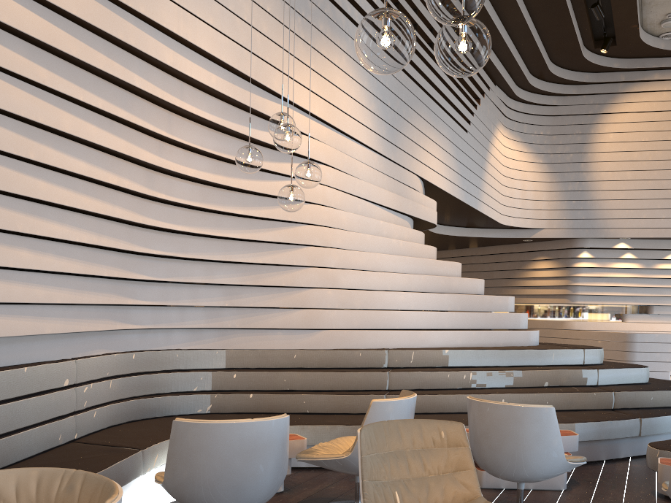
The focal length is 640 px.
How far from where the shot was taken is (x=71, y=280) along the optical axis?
3908 mm

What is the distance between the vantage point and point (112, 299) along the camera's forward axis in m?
4.37

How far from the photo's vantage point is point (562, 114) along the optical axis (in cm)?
1266

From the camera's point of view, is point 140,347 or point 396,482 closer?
point 396,482

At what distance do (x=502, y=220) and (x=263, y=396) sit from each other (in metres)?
7.98

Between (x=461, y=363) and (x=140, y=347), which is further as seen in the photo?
(x=461, y=363)

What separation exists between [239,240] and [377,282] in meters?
1.39

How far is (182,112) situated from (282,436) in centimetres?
236

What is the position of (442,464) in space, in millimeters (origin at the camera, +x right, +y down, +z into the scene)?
(492, 972, 2850)

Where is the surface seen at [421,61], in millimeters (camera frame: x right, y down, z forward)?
(1036, -2257, 8039)

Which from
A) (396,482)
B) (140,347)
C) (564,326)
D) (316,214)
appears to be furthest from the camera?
(564,326)

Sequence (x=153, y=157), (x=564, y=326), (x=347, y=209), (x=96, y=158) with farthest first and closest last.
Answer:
1. (x=564, y=326)
2. (x=347, y=209)
3. (x=153, y=157)
4. (x=96, y=158)

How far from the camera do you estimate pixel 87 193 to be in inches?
150

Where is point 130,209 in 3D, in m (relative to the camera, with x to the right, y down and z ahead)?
(-1.32, -0.27, 4.22)

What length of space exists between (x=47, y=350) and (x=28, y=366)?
0.95 feet

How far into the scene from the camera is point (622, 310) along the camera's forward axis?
13369mm

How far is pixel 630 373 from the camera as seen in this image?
636cm

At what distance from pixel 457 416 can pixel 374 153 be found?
2853 millimetres

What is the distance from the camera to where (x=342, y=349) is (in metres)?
5.62

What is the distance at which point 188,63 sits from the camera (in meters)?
4.20

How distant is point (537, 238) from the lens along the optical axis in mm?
12702

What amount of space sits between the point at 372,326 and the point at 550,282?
8535 millimetres

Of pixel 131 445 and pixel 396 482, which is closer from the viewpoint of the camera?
pixel 396 482
